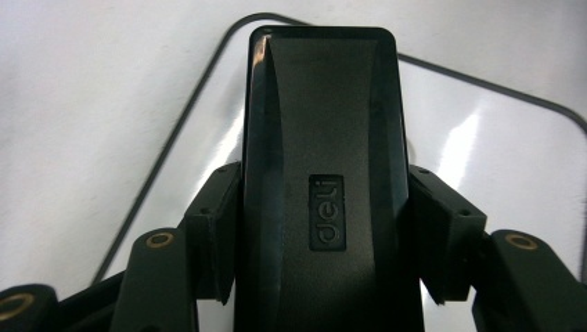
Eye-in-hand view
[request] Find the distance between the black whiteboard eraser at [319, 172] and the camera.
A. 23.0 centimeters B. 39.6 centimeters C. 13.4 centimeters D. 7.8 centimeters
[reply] D
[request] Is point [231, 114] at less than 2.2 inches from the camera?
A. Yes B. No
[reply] B
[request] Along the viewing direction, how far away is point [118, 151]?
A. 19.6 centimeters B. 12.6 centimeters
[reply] B
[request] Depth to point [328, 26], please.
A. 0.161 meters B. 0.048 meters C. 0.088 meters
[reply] C
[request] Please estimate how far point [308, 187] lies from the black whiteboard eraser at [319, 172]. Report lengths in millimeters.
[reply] 5 millimeters
